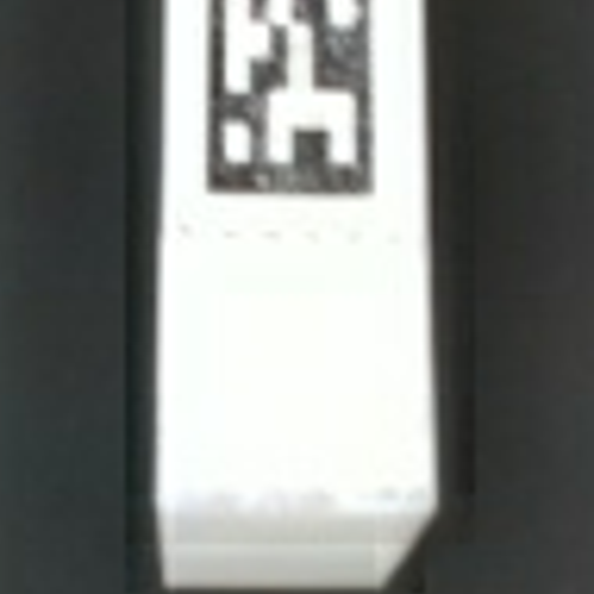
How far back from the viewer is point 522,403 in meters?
0.14

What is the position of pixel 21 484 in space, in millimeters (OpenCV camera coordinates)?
(-38, 14, 132)

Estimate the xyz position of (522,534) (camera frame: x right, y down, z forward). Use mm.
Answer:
(31, 19, 138)

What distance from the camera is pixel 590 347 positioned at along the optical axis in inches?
5.68

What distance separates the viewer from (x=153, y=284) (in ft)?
0.46

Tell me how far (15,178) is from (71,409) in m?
0.02

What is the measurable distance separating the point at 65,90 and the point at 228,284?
0.157 ft

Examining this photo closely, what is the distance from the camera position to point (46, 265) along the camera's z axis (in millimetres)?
139

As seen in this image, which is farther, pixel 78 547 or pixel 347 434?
pixel 78 547

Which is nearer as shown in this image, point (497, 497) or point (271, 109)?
point (271, 109)

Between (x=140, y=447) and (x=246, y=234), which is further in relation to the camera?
(x=140, y=447)

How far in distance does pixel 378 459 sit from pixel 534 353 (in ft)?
0.15

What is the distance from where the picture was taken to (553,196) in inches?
5.84

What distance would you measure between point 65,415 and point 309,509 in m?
0.05

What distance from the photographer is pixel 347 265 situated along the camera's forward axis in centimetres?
10.9

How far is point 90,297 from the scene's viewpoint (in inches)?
5.45

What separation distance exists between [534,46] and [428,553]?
0.05m

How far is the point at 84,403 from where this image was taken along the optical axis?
0.14 metres

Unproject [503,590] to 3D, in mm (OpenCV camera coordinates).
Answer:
(28, 23, 136)

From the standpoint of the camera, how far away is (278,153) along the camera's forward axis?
11.1 cm
